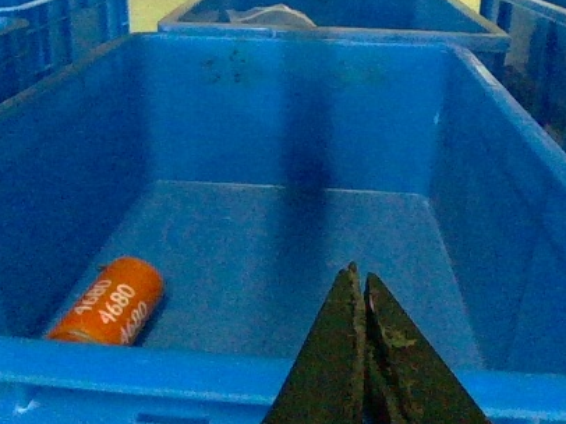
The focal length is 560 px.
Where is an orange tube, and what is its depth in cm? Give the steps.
Pixel: (108, 301)
Opposite edges: (86, 290), (137, 333)
Size in the image = sqrt((137 - 86)**2 + (333 - 290)**2) = 67 px
True size ~ 4.3 cm
Distance from the camera = focal length * true size / size in the image = 560 * 4.3 / 67 = 35.9 cm
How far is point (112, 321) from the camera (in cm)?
34.3
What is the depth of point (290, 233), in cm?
51.0
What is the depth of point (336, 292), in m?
0.094
